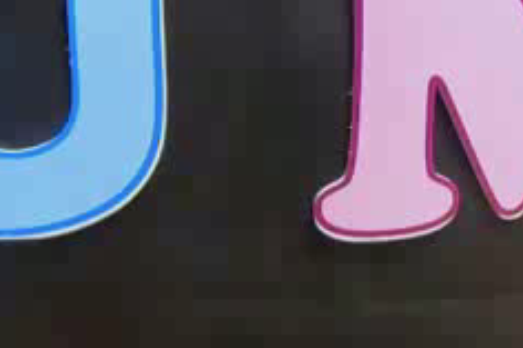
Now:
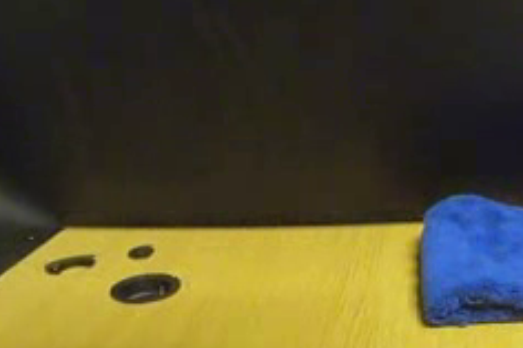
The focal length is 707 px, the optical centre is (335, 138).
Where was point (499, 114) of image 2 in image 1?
out of view
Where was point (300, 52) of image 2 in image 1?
out of view
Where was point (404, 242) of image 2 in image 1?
out of view
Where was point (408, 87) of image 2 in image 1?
out of view
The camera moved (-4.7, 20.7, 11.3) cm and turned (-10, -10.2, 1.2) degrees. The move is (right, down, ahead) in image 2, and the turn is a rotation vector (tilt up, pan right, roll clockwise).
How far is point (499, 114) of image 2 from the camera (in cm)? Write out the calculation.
Same point in image 1: out of view, so can't triangulate
Depth ≈ 54.1 cm
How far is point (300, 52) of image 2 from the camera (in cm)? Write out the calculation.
Same point in image 1: out of view, so can't triangulate
Depth ≈ 53.0 cm
